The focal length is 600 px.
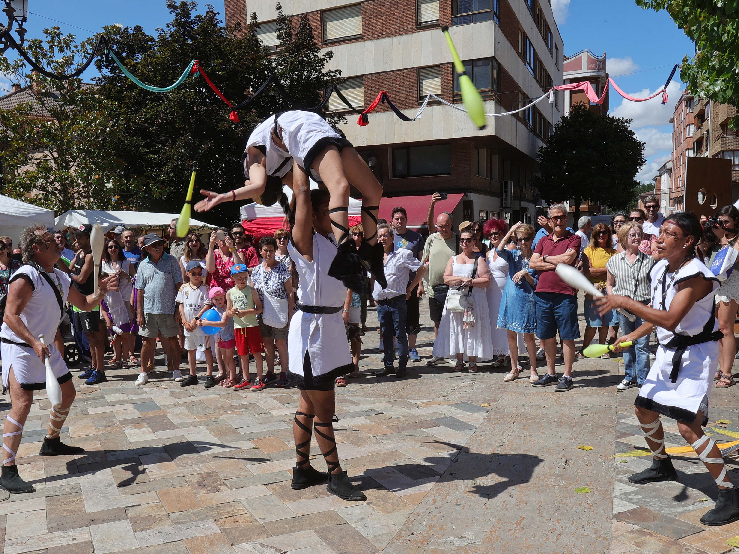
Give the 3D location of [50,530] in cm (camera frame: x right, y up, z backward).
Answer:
(-192, -153, -362)

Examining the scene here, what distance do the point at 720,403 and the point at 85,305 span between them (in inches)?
235

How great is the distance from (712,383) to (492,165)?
27.3m

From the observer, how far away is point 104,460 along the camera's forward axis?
4837 millimetres

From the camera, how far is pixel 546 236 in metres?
6.92

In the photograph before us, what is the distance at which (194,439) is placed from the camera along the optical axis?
17.4 ft

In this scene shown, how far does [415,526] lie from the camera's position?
3542 mm

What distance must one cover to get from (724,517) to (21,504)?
14.4 feet

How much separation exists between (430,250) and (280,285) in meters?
2.32

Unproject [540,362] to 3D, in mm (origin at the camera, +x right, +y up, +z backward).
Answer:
(2400, -1202, -8457)

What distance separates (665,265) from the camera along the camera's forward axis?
3884 mm

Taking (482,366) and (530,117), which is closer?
(482,366)

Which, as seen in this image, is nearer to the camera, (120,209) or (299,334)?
(299,334)

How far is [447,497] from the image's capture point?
3.93 m

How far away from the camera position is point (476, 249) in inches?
311

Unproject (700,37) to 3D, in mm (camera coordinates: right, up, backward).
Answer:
(4318, 3128, -7884)

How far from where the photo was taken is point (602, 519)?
11.7ft

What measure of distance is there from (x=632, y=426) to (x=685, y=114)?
87.0m

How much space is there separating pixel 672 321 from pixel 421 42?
23793 millimetres

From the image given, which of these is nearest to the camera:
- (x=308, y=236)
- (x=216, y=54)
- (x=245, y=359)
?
(x=308, y=236)

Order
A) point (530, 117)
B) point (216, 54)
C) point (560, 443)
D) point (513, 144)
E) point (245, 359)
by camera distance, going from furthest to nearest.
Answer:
point (530, 117), point (513, 144), point (216, 54), point (245, 359), point (560, 443)

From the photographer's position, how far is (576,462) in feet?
14.7

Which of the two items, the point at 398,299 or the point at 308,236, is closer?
the point at 308,236
